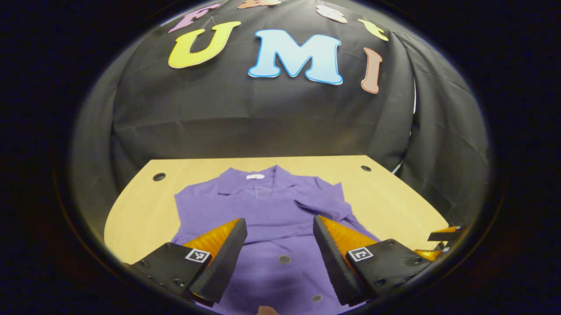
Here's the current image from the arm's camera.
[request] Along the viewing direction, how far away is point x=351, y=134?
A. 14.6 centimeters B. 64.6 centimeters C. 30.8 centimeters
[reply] B.
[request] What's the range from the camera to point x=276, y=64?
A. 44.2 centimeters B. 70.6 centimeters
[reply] A.
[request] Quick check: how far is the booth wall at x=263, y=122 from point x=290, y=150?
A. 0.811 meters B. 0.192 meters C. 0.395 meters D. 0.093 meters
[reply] B.
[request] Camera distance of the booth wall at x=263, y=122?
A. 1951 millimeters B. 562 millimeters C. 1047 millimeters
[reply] B.
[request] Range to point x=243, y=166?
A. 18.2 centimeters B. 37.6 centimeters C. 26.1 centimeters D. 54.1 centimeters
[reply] D.
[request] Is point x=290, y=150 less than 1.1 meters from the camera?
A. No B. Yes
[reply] B.
